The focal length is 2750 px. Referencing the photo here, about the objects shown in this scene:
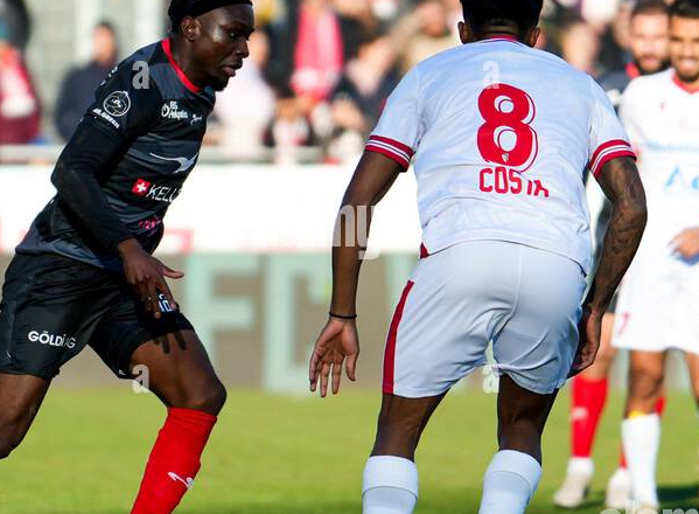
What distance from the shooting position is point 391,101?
819 cm

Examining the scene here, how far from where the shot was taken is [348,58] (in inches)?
858

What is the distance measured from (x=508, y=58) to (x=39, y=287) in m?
1.96

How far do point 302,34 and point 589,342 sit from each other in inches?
541

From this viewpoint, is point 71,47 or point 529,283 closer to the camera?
point 529,283

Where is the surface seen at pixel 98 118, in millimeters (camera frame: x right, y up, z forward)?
(-819, 451, 8988)

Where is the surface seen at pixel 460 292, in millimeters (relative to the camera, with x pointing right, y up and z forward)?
(324, -104, 8051)

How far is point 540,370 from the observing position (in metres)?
8.25

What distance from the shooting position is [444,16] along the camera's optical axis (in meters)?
21.3

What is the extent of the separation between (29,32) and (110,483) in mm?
8890

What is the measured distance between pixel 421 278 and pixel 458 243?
16cm

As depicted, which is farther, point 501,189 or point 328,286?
point 328,286

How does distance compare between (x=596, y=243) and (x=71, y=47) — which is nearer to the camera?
(x=596, y=243)

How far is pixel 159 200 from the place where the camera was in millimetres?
9300

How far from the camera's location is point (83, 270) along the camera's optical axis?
926cm

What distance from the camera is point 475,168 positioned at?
809 cm

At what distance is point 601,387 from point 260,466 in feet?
7.31

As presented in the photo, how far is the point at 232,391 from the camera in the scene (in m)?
20.1

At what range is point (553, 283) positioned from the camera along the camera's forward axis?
8.12m

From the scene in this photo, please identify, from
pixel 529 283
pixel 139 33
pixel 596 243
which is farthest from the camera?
pixel 139 33

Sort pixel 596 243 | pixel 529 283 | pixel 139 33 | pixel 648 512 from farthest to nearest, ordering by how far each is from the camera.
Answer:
1. pixel 139 33
2. pixel 596 243
3. pixel 648 512
4. pixel 529 283

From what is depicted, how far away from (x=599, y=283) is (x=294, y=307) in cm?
1179

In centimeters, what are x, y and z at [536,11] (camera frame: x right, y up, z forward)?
(56, 74, 833)
